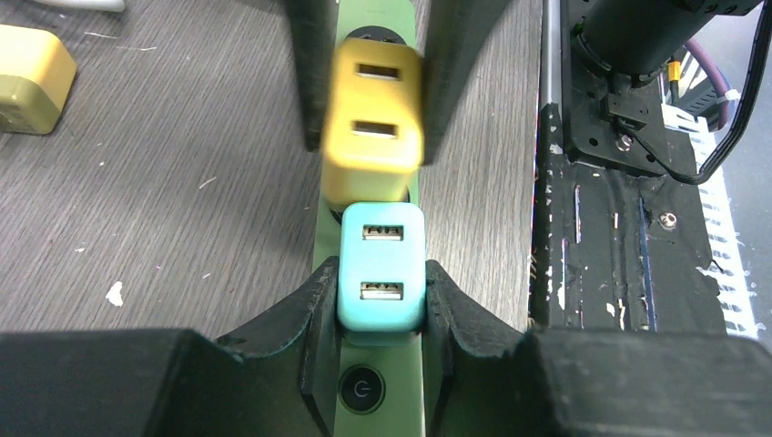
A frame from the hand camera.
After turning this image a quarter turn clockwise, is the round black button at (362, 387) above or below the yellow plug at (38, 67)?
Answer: Below
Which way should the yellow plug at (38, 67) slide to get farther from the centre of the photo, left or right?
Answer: Left
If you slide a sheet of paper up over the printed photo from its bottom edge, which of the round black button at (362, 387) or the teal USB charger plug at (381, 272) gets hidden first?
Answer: The round black button
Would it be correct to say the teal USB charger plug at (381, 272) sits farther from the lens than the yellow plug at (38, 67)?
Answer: No
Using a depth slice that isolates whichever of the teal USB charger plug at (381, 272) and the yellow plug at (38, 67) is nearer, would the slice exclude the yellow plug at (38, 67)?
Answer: Yes
